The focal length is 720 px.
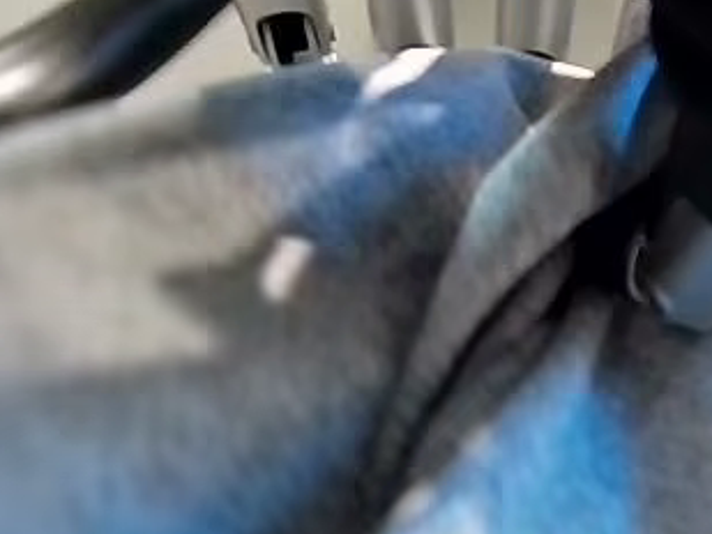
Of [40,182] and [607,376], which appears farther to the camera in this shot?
[40,182]

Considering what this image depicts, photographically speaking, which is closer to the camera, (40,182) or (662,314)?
(662,314)

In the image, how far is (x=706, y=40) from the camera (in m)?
0.059

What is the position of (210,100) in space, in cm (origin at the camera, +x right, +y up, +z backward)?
(-2.3, 2.8, -12.6)

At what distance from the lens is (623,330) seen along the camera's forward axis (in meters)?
0.100

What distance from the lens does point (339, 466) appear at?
9.8cm

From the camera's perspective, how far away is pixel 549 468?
0.088 metres

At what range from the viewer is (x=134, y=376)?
0.108 meters

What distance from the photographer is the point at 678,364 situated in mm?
96

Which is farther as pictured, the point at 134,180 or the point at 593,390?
the point at 134,180

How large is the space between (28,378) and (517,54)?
90 mm

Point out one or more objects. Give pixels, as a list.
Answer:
- garment (457, 466)

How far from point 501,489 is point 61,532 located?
52 millimetres

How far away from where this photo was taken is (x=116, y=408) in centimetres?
10.6

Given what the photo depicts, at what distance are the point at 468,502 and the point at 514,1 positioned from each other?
0.087 metres

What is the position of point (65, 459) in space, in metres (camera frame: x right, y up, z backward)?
(-0.035, -0.024, -0.102)

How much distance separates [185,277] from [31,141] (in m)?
0.032

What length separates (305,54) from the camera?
15.3 centimetres
